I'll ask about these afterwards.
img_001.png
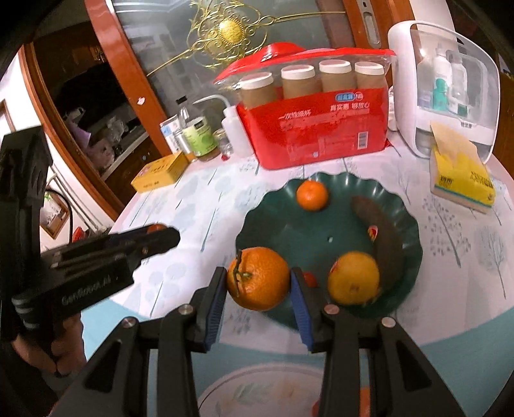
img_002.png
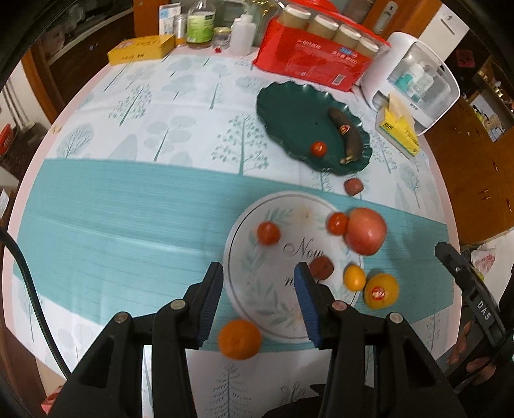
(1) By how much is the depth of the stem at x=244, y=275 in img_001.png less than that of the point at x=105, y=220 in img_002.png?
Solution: 10.6 cm
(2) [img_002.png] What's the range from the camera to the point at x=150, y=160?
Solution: 24.7 cm
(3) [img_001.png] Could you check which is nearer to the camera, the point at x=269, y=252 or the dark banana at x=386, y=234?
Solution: the point at x=269, y=252
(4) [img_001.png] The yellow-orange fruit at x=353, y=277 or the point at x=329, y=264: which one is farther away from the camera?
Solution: the point at x=329, y=264
